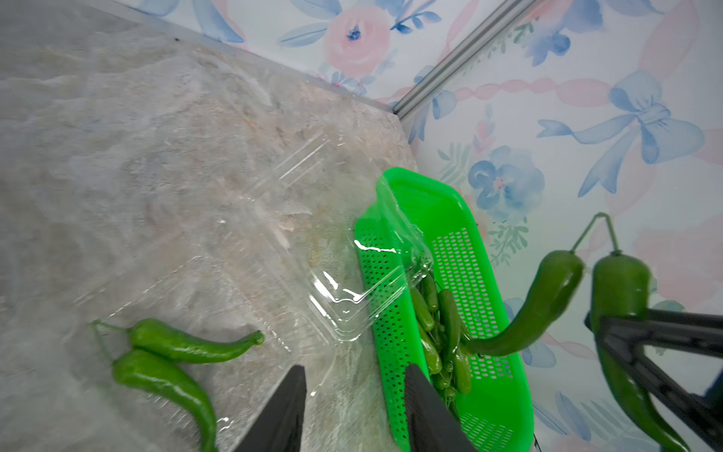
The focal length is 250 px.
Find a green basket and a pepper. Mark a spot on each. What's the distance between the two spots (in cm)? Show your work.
Green basket: at (495, 408), depth ≈ 40.1 cm
Pepper: at (144, 371), depth ≈ 17.2 cm
Offset across the image ≈ 40.7 cm
Depth offset = 40.1 - 17.2 = 22.9 cm
Straight-line distance = √(offset across the image² + depth offset²) = √(40.7² + 22.9²) = 46.7 cm
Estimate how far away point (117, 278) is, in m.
0.200
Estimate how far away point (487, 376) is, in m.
0.431
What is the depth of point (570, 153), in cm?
47.1
